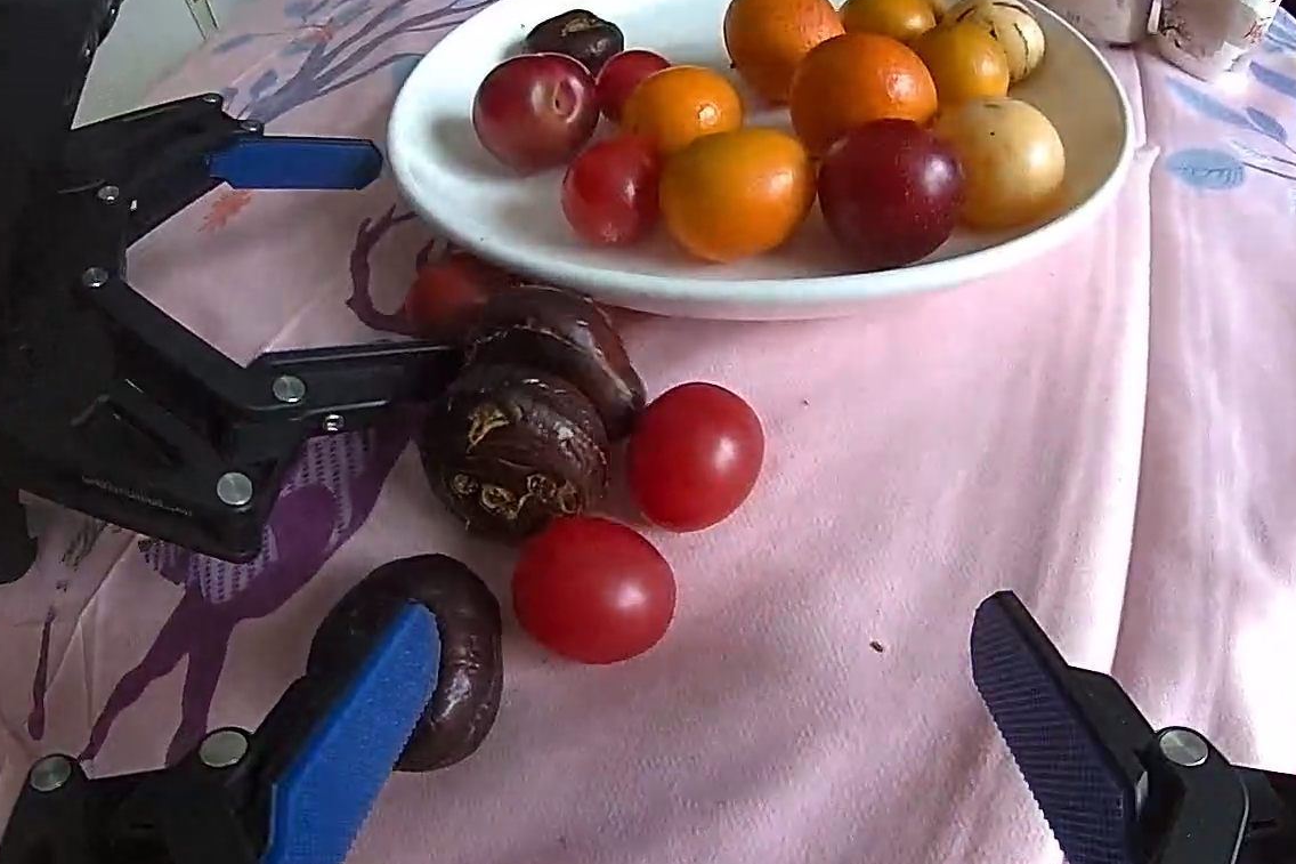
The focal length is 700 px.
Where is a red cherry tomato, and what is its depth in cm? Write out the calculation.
Position in the image: (591, 590)
Edge pixels: (516, 567), (672, 614)
Apparent size = sqrt((672 - 516)**2 + (614 - 567)**2) = 163 px
True size ~ 3.1 cm
Distance = focal length * true size / apparent size = 700 * 3.1 / 163 = 13.3 cm
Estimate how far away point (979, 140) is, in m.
0.17
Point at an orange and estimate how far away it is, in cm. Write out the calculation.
Position in the image: (737, 194)
Edge pixels: (662, 212), (813, 174)
Apparent size = sqrt((813 - 662)**2 + (212 - 174)**2) = 156 px
True size ~ 4.0 cm
Distance = focal length * true size / apparent size = 700 * 4.0 / 156 = 17.9 cm
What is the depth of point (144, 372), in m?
0.11
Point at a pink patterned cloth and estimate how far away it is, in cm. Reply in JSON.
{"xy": [1250, 441], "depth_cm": 14.7}
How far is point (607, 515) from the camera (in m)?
0.16
